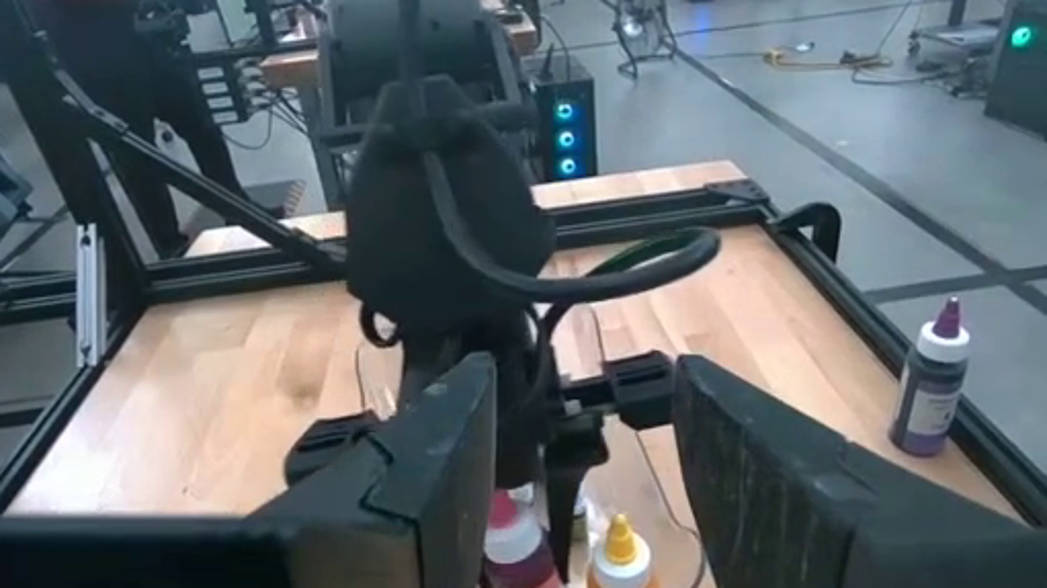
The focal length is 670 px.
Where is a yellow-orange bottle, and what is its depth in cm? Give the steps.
Pixel: (623, 578)
Edge pixels: (589, 571), (649, 561)
Size in the image = sqrt((649 - 589)^2 + (571 - 561)^2) = 61 px
True size: about 2.9 cm
Distance from the camera = focal length * true size / size in the image = 670 * 2.9 / 61 = 31.9 cm
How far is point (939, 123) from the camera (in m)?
3.322
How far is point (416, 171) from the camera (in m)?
0.205
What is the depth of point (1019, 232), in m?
2.368
